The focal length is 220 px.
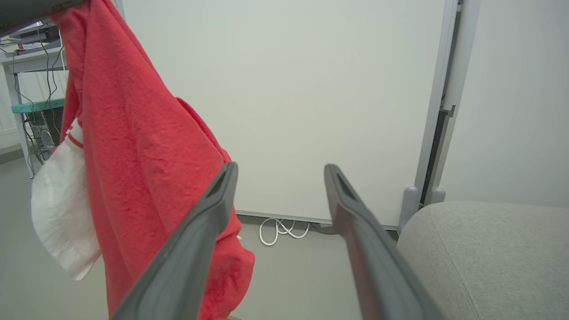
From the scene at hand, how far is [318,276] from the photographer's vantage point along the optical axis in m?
0.688

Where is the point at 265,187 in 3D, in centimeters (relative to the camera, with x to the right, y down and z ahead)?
(-6.4, 10.6, 83.2)

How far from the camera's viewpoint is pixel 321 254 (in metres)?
0.772

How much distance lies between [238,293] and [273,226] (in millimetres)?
749

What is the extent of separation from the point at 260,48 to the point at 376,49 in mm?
331

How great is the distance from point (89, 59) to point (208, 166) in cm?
11.1

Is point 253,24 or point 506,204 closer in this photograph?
point 506,204

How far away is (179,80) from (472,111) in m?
0.910

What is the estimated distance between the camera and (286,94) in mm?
682

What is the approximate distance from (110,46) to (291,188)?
2.306 ft

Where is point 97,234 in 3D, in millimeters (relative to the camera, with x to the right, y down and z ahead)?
(-159, 64, 182)

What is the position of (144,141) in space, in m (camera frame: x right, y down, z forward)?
(-0.096, -0.013, 0.151)

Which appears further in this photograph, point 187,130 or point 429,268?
point 429,268

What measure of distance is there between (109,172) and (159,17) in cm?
74.9

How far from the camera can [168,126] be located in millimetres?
155

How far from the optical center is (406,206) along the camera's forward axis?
72.8 centimetres

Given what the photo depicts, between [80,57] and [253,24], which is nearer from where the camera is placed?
[80,57]

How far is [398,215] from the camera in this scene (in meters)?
0.750

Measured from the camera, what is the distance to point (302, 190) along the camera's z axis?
2.626 ft

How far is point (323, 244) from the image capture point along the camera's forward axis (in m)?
0.812

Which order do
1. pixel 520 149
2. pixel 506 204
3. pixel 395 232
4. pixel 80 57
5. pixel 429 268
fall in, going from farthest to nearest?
pixel 395 232 → pixel 520 149 → pixel 506 204 → pixel 429 268 → pixel 80 57

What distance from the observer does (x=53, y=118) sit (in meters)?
1.371

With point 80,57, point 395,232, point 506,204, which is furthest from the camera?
point 395,232
